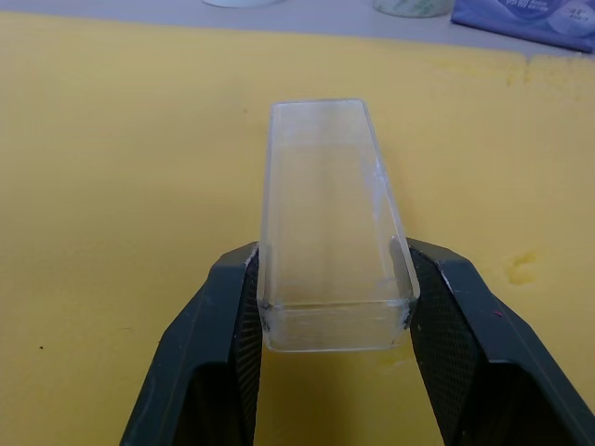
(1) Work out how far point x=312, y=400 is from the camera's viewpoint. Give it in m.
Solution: approximately 0.08 m
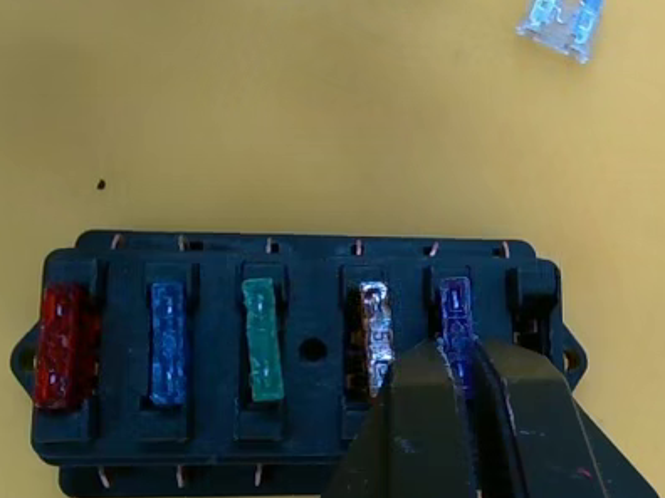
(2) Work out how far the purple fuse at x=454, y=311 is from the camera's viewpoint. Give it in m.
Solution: approximately 0.11 m
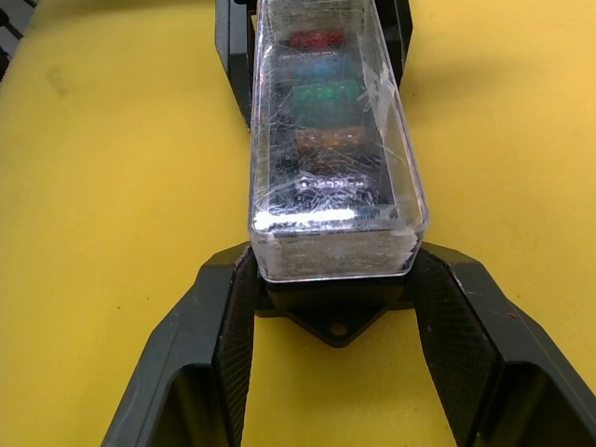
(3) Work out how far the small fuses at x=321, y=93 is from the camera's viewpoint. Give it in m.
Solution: approximately 0.10 m
